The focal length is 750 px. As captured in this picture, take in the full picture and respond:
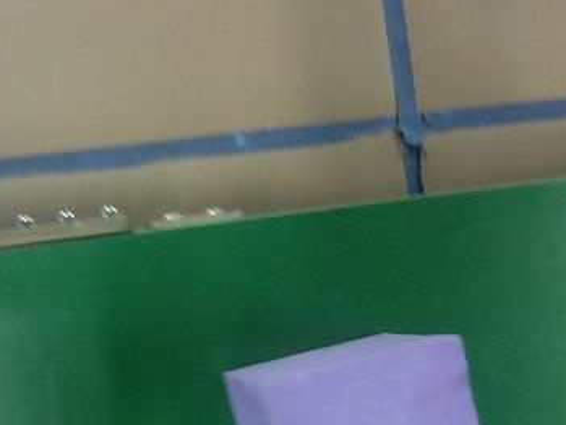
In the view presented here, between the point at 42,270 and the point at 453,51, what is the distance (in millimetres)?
215

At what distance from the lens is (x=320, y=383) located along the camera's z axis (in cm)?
20.7

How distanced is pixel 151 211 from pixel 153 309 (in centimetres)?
8.2

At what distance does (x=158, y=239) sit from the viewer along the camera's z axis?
0.247 metres

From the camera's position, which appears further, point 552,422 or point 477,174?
point 477,174

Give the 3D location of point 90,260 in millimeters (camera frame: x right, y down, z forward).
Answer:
(-63, 15, 241)

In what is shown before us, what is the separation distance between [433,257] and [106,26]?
170 mm

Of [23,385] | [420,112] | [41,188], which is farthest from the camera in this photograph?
[420,112]

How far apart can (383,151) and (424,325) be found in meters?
0.104

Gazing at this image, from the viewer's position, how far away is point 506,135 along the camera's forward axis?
0.356 metres

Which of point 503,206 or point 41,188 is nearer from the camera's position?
point 503,206

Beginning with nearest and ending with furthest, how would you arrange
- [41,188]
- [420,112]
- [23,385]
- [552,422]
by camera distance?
[23,385] → [552,422] → [41,188] → [420,112]

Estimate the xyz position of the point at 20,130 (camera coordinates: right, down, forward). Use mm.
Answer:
(-110, -34, 312)

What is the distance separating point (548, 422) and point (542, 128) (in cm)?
14.8

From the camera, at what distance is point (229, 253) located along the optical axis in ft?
0.825

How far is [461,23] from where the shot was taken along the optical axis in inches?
14.12

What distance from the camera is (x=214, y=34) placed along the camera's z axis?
0.334 meters

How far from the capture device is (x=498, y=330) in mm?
269

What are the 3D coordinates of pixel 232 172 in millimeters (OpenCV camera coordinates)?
(-22, -17, 328)

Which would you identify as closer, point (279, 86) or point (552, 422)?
point (552, 422)

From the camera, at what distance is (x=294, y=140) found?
0.335 meters

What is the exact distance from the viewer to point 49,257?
0.783ft
